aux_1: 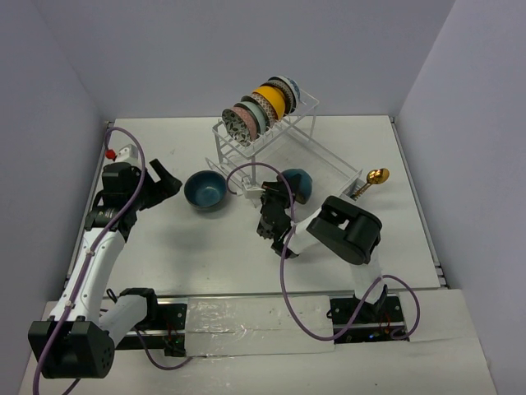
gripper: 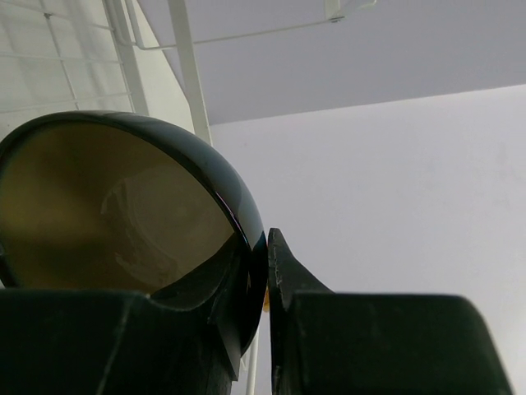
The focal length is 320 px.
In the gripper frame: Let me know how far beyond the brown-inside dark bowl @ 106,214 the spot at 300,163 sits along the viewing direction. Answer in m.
It's 0.527 metres deeper.
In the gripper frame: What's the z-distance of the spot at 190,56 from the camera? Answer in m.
Estimated at 0.290 metres.
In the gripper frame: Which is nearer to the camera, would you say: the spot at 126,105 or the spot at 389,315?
The spot at 389,315, I think.
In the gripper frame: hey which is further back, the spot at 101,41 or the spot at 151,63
the spot at 151,63
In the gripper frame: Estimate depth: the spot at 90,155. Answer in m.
I'd estimate 0.140 metres.
